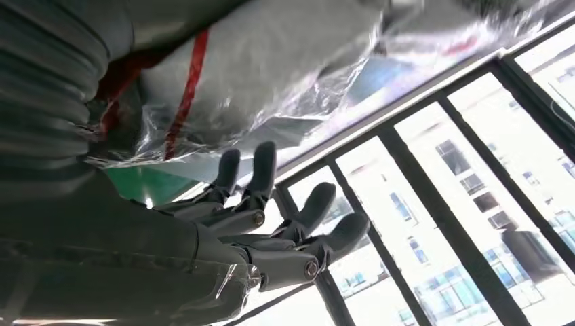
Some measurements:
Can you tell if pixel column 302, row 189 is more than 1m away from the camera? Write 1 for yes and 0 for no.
1
